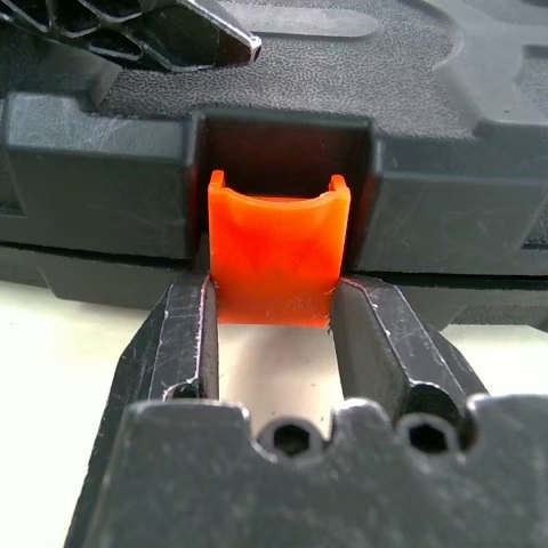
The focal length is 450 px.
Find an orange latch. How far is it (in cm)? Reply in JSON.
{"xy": [275, 246], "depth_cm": 9.0}
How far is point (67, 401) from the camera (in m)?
0.12
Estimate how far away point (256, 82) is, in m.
0.10
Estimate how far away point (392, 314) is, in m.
0.08
